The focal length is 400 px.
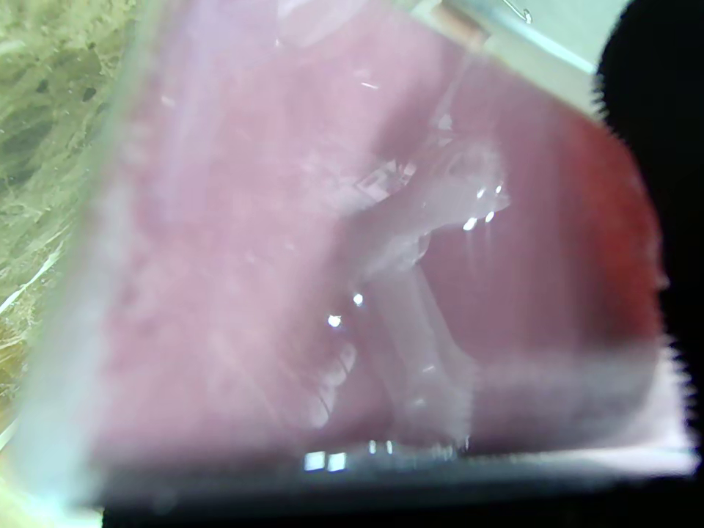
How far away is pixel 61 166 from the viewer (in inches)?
7.06

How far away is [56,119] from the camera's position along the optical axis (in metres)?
0.158

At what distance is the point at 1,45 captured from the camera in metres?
0.121

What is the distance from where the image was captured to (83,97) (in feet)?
0.526

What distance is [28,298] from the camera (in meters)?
0.239

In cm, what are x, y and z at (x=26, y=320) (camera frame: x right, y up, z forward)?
(-19.7, -3.5, 25.6)

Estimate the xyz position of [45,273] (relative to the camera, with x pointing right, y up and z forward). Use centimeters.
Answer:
(-16.9, -0.5, 23.3)

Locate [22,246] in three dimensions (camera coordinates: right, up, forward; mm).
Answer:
(-154, 8, 198)

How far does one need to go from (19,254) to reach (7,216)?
3.4 cm

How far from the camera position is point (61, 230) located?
21.7 centimetres

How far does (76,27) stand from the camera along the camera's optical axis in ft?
0.446

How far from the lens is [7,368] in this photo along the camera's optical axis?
0.283 meters

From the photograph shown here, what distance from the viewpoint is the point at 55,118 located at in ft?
0.516
